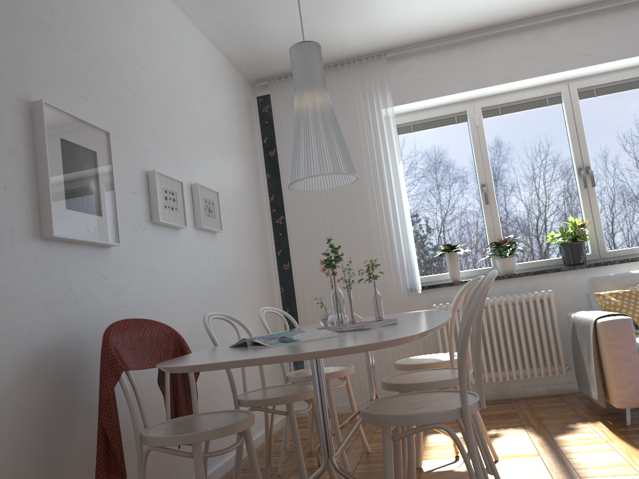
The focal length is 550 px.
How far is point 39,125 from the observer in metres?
2.07

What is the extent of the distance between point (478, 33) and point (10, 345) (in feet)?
13.2

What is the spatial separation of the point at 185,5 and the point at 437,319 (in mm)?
2705

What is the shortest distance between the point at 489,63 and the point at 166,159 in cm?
279

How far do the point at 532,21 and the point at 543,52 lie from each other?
10.0 inches

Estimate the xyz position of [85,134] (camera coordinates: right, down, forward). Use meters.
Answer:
(-0.98, -0.48, 2.31)

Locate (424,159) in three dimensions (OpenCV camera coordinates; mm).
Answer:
(908, -776, 4779)

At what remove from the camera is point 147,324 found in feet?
7.32

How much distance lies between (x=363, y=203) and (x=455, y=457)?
221 cm

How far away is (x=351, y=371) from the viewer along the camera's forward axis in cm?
309

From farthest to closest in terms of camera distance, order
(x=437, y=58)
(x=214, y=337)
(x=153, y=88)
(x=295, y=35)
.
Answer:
(x=437, y=58) → (x=295, y=35) → (x=153, y=88) → (x=214, y=337)

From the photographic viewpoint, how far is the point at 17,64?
205cm

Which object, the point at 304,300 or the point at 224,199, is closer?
the point at 224,199

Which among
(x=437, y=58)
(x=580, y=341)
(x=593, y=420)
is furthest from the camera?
(x=437, y=58)

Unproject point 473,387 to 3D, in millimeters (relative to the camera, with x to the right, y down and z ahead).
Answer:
(1198, 1074, 4308)

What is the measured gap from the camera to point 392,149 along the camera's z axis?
4.50 metres

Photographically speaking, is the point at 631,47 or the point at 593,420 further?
the point at 631,47

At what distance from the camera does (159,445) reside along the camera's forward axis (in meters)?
1.84

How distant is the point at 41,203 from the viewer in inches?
80.4

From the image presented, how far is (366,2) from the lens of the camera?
381 cm

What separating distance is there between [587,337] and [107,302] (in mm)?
2749

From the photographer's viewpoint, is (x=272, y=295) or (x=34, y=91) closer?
(x=34, y=91)

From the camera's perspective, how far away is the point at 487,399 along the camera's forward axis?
4.26 meters
